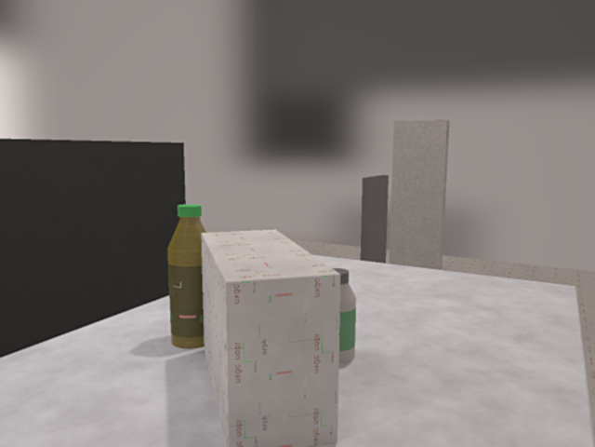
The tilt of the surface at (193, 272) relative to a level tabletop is 90 deg.
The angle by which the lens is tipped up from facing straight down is 81 deg.
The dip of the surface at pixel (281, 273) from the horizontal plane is 1 deg.
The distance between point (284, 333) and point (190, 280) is 0.246 m.
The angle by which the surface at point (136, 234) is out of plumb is 0 deg.
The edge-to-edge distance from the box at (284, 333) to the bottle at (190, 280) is 0.008 m.
